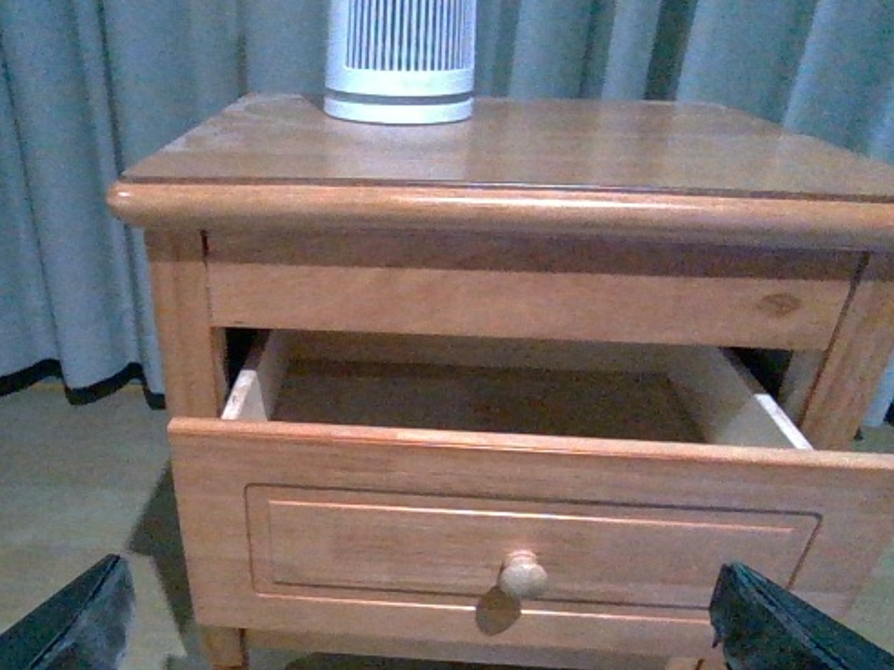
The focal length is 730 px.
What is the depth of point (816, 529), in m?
0.374
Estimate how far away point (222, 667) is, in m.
0.632
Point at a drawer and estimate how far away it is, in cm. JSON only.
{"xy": [364, 487], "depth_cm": 38.1}
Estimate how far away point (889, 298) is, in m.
0.413
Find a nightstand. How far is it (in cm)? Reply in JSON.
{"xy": [493, 442], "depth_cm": 36.3}
